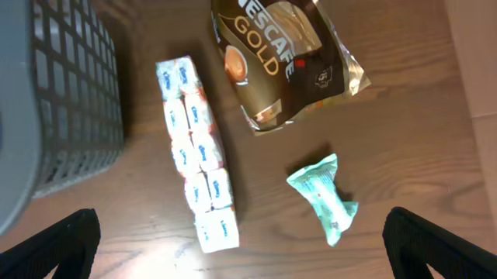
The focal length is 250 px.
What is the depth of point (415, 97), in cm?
46.0
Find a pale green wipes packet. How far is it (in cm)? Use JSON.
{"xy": [311, 180], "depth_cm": 39.0}
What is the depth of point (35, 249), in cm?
6.6
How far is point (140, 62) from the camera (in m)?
0.415
